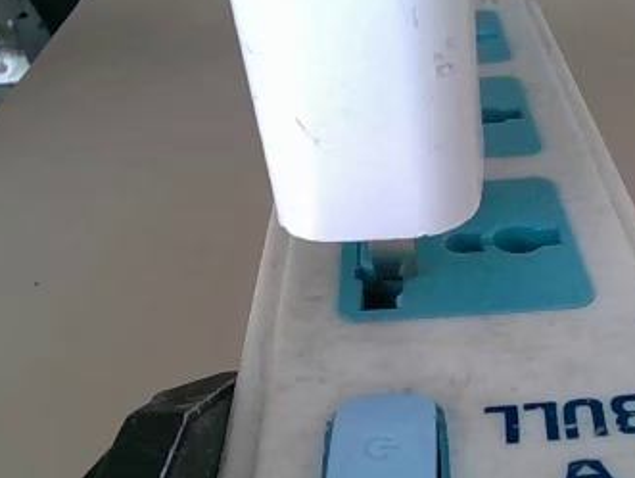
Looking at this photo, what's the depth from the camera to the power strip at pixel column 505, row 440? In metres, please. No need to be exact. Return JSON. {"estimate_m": 0.07}
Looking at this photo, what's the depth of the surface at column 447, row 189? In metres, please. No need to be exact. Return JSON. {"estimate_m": 0.09}
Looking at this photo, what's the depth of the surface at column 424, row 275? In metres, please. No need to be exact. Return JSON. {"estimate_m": 0.10}
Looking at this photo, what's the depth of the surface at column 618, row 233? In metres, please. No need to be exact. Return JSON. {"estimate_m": 0.10}
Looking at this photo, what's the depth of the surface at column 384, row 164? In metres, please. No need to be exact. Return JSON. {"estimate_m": 0.08}
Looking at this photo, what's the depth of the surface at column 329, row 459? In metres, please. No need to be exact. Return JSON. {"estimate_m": 0.07}
